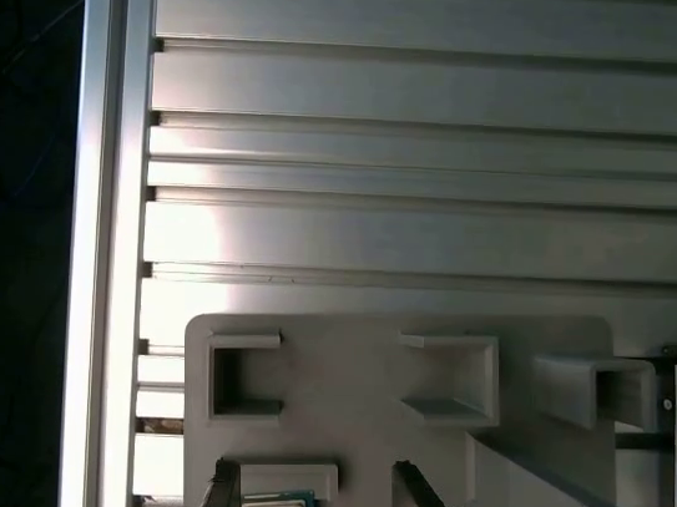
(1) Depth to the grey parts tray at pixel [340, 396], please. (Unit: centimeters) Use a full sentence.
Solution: From the viewpoint of this photo, the grey parts tray at pixel [340, 396] is 24.6 cm away.
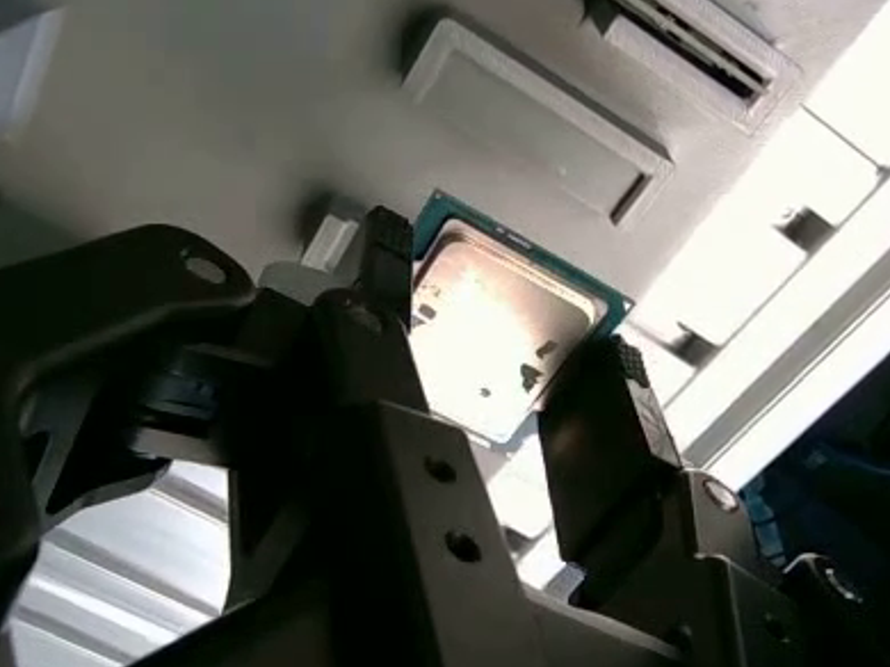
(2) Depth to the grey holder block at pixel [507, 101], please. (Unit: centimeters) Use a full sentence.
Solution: From the viewpoint of this photo, the grey holder block at pixel [507, 101] is 18.3 cm away.
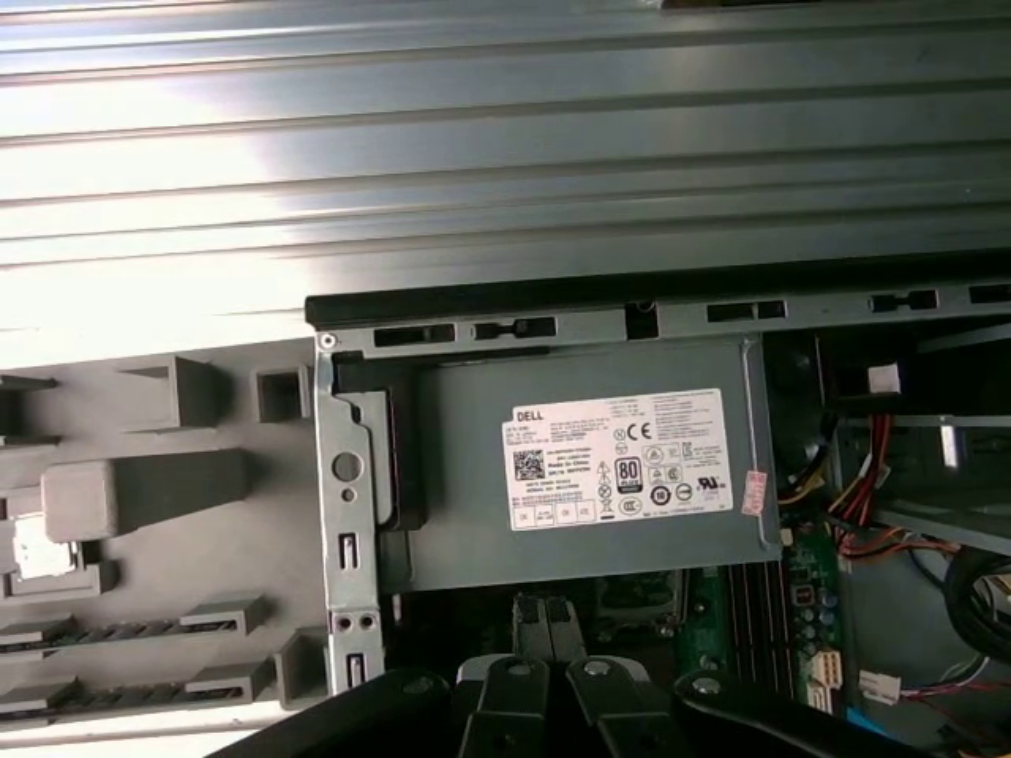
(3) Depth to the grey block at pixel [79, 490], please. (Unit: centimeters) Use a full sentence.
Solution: From the viewpoint of this photo, the grey block at pixel [79, 490] is 22.6 cm away.
